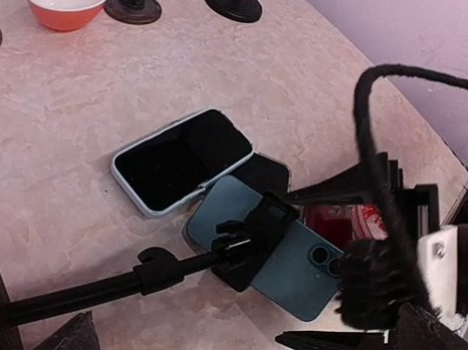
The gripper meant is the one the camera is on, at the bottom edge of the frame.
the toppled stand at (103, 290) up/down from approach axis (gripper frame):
0.081 metres down
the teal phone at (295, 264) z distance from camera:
0.283 metres
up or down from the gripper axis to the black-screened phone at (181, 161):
Down
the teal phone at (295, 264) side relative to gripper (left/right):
Right
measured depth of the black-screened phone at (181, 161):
0.348 metres
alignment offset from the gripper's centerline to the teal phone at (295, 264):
0.042 metres to the right and 0.115 metres down
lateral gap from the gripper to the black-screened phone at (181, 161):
0.062 metres to the left
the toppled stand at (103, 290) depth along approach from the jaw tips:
0.087 metres
